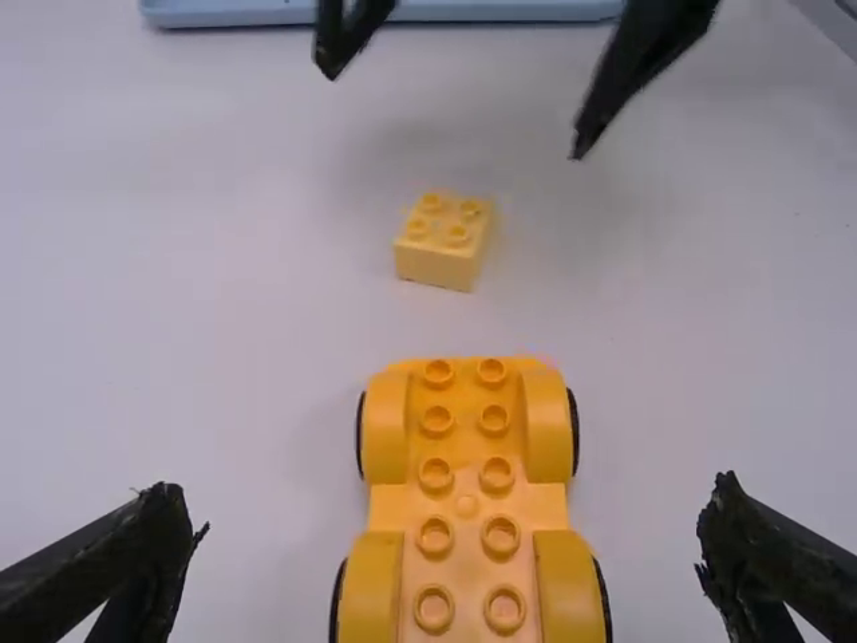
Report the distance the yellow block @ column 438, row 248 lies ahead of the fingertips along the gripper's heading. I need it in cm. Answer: 12.1
